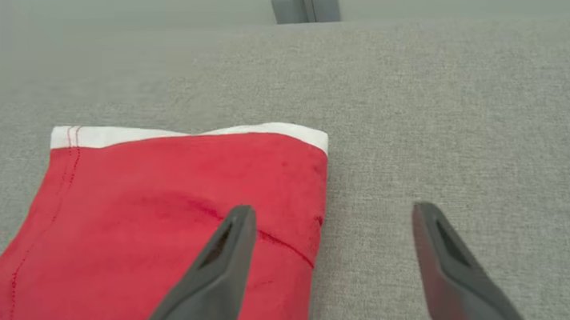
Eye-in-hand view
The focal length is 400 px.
Is the spot at <399, 230> in front of the garment at <144, 273>, as seen from the camera? True or false?
false

How far away does the spot at <535, 234> sit from the point where this was shot? Use a full sentence.
The estimated depth of the spot at <535, 234> from the camera is 7.5 inches.

Report the depth value at the spot at <443, 250>. Use a full sentence.
The estimated depth of the spot at <443, 250> from the camera is 3.4 inches.

Estimate the true distance between the garment at <144, 273> and the spot at <397, 79>. Use a full sentence.
The spot at <397, 79> lies at a distance from the garment at <144, 273> of about 8.3 inches.

is the spot at <50, 166> behind the spot at <399, 262> depth-wise
True or false?
true

Is the spot at <397, 79> in front of the spot at <92, 279>, as seen from the camera? True or false?
false

Estimate, in the real 3D scene, the distance from the spot at <399, 230> to the spot at <535, 234>. Use a full sentence.
As the crow flies, the spot at <399, 230> to the spot at <535, 234> is 2.7 inches.

